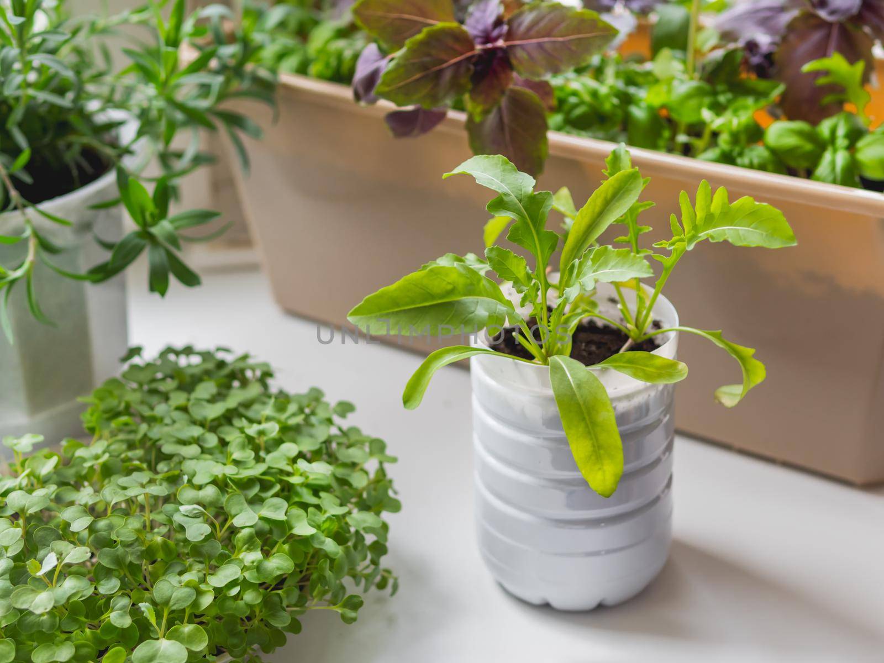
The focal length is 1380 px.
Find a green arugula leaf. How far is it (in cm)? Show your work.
Location: (434, 305)
Opposite edges: (347, 316), (505, 298)
Apparent size = sqrt((505 - 347)^2 + (316 - 298)^2) = 159 px
Physical size ≈ 6.5 cm
Distance = focal length * physical size / apparent size = 1380 * 6.5 / 159 = 56.4 cm
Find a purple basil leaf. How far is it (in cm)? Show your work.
Location: (809, 50)
Opposite edges: (788, 116), (837, 23)
Apparent size = sqrt((837 - 788)^2 + (116 - 23)^2) = 105 px
Physical size ≈ 5.5 cm
Distance = focal length * physical size / apparent size = 1380 * 5.5 / 105 = 72.3 cm
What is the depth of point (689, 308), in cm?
70.9
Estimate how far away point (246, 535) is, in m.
0.58
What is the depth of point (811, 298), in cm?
67.0
